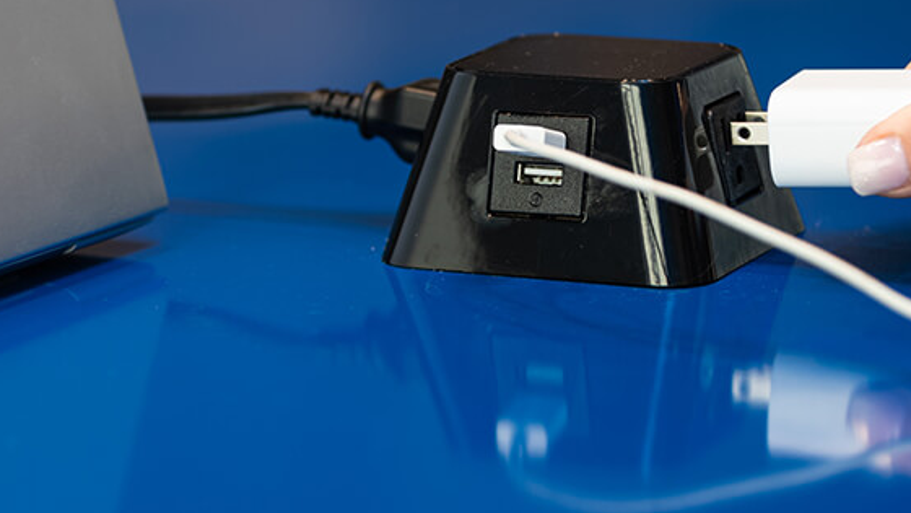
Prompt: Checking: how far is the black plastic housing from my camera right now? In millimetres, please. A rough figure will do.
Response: 529

